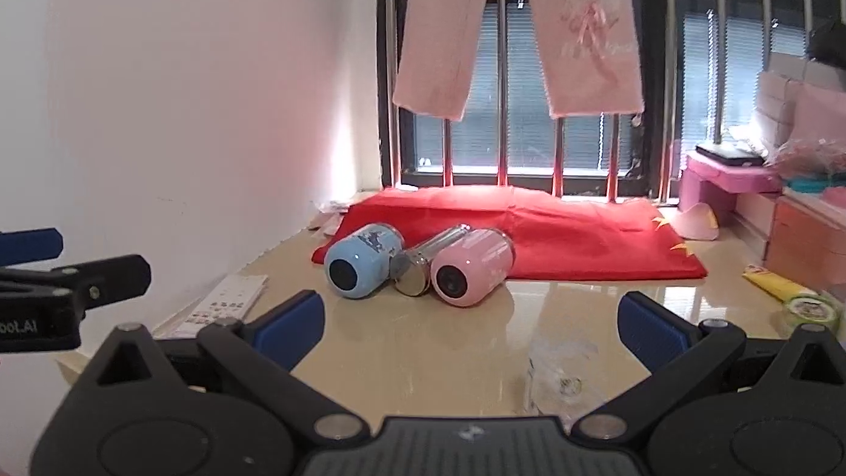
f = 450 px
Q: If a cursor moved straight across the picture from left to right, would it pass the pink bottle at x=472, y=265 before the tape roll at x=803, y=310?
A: yes
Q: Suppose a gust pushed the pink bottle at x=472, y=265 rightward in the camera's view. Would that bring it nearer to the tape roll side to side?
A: yes
